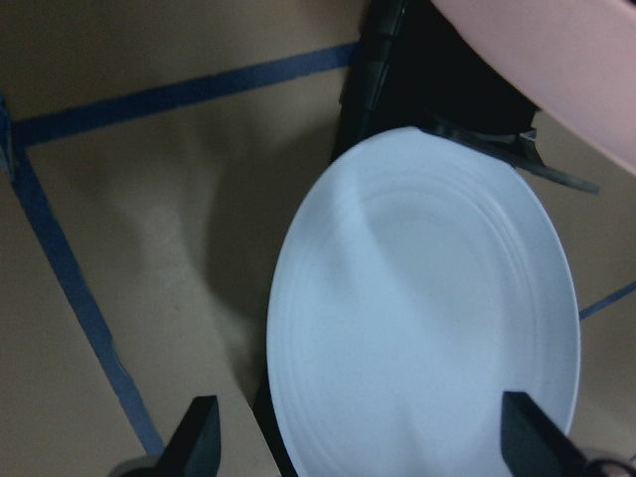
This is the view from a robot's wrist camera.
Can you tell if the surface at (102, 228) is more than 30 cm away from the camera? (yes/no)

No

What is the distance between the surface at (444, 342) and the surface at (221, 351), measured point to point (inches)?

Around 5.1 in, point to point.

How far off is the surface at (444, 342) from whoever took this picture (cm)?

I'd say 27.3 cm.

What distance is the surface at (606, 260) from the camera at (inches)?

Close to 14.6 in.

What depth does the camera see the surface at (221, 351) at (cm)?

I'd estimate 24.5 cm.

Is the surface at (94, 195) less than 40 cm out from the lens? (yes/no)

Yes

